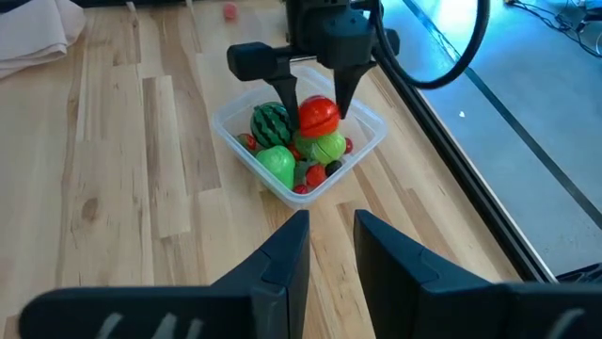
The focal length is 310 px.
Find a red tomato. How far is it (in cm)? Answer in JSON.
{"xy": [318, 109], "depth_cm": 37.2}
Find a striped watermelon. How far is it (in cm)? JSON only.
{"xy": [270, 121], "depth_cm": 39.3}
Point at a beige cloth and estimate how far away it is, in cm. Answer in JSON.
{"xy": [42, 24], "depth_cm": 46.6}
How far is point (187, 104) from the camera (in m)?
0.47
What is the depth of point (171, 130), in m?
0.44
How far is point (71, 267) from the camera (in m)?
0.32
